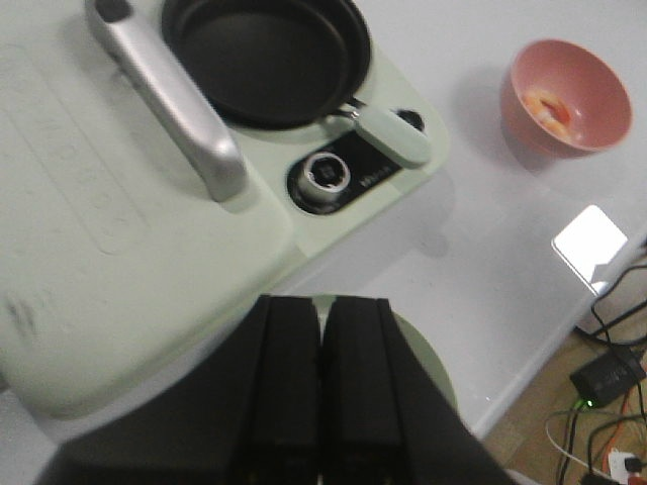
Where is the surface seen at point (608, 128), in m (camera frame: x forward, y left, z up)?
(0.511, -0.288, 0.095)

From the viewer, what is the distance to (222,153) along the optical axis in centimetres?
25.5

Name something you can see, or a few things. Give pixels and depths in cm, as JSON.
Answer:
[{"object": "pale green breakfast maker", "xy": [121, 253], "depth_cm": 26.4}]

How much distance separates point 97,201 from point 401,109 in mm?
254

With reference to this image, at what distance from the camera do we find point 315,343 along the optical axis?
3.81 inches

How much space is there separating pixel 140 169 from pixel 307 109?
14.8cm

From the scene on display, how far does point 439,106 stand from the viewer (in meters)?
0.513

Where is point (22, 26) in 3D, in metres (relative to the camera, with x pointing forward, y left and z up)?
(0.289, 0.173, 0.112)

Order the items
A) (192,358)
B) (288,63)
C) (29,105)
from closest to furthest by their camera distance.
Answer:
(29,105) < (192,358) < (288,63)

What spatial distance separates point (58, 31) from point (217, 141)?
0.418ft

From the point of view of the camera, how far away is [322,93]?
15.60 inches

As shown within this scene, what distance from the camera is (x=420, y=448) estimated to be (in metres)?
0.069

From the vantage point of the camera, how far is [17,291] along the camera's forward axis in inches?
9.78

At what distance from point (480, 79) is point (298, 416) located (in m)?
0.534

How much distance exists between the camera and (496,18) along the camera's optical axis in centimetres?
59.4

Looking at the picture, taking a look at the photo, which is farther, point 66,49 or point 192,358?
point 192,358

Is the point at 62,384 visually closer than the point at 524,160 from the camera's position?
Yes

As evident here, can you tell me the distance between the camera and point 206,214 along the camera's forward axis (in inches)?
10.98
